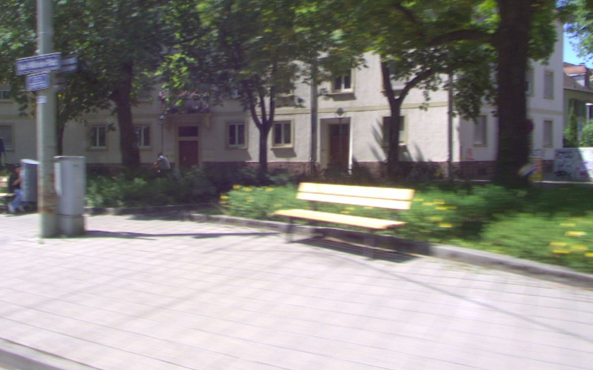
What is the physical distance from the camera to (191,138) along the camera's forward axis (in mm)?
31809

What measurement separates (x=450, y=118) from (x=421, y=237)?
2122 cm

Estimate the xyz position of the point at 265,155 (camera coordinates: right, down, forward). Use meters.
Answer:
(-1.72, -1.55, 27.37)

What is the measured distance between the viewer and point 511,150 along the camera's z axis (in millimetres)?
10821

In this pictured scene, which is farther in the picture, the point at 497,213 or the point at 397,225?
the point at 497,213

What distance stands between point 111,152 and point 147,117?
331 centimetres

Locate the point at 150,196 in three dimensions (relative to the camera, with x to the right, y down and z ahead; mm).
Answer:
(-3483, 265, 11744)

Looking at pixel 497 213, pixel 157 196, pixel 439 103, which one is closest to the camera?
pixel 497 213

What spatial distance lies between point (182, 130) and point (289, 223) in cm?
2558

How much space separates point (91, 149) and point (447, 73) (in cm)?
2219

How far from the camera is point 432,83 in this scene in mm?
27272

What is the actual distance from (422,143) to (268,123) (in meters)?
8.37

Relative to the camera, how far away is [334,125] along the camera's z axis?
3046 centimetres

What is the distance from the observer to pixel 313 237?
8.05 m

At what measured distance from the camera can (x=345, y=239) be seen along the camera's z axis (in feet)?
25.0

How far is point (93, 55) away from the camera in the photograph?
17.4 m

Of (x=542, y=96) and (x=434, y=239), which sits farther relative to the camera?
(x=542, y=96)

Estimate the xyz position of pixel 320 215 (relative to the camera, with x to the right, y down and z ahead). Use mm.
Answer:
(383, 474, 8429)

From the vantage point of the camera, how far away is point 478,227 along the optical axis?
25.2 feet

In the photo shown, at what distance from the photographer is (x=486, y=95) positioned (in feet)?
76.5

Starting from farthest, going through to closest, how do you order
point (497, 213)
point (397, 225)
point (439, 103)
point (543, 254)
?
point (439, 103)
point (497, 213)
point (397, 225)
point (543, 254)

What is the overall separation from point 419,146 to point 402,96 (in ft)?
14.8

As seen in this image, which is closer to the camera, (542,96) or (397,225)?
(397,225)
